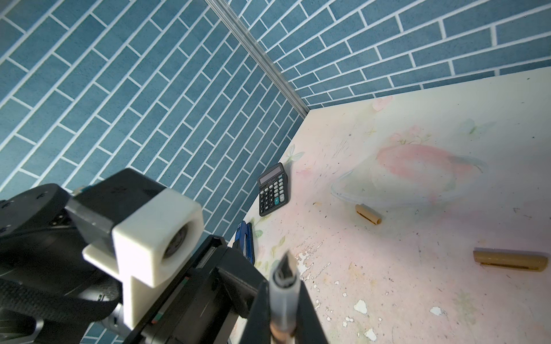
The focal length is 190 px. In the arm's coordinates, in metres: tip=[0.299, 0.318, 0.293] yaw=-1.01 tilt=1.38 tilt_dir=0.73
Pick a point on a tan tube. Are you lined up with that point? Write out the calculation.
Tan tube: at (364, 210)
Spot straight below the gripper: (278, 291)
Error right in the picture ≈ -0.002 m
Error up in the picture ≈ 0.214 m
Picture right, in the arm's axes = (cos(yaw), sin(yaw)) = (cos(-1.01), sin(-1.01)) = (0.532, -0.847)
Picture up, in the arm's axes = (-sin(yaw), cos(yaw)) = (0.847, 0.532)
Move = error right × picture right + error up × picture up = -0.002 × (0.532, -0.847) + 0.214 × (0.847, 0.532) = (0.180, 0.116) m
Goal = tip + move = (0.299, 0.318) + (0.180, 0.116) = (0.479, 0.434) m
Distance to move = √(0.180² + 0.116²) = 0.214 m
Lined up (within 0.02 m)? 0.214 ≥ 0.02, so no
